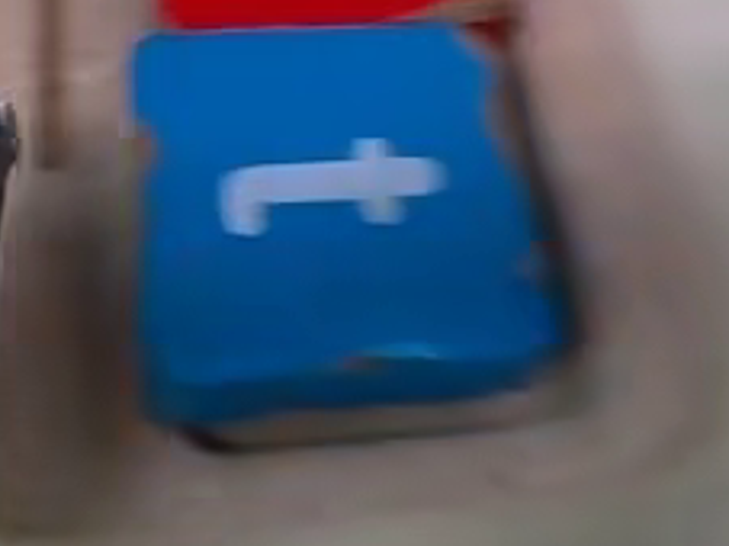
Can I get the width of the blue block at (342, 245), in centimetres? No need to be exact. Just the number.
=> 3
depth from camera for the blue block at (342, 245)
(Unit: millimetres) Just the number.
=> 97
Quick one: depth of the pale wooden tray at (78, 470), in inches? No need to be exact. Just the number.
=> 4
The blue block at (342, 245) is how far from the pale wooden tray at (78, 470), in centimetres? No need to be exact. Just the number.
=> 3
